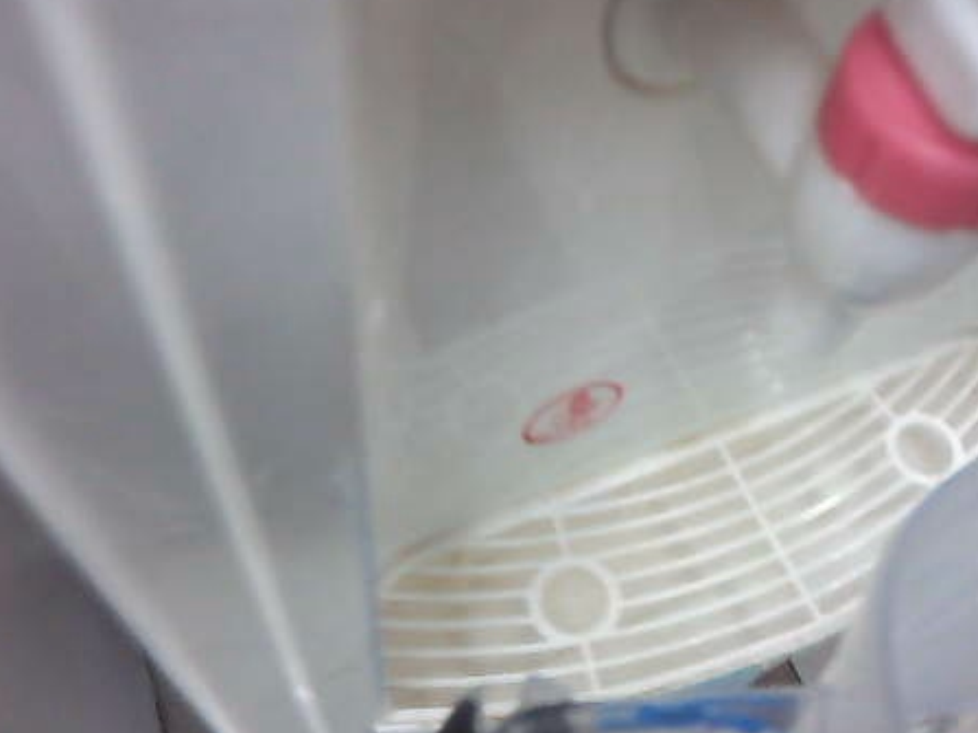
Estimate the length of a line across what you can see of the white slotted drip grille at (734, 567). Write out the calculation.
True size ≈ 6.3 cm
Opposite edges: (687, 443), (769, 659)
Size in the image = sqrt((769 - 687)^2 + (659 - 443)^2) = 231 px
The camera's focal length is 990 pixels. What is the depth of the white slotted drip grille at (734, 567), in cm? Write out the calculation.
Depth = focal length * true size / size in the image = 990 * 6.3 / 231 = 27.0 cm
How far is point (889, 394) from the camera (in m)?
0.311
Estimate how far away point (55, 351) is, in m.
0.082
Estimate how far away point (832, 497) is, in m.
0.290
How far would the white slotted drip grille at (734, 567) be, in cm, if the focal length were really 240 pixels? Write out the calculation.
Depth = focal length * true size / size in the image = 240 * 6.3 / 231 = 6.5 cm
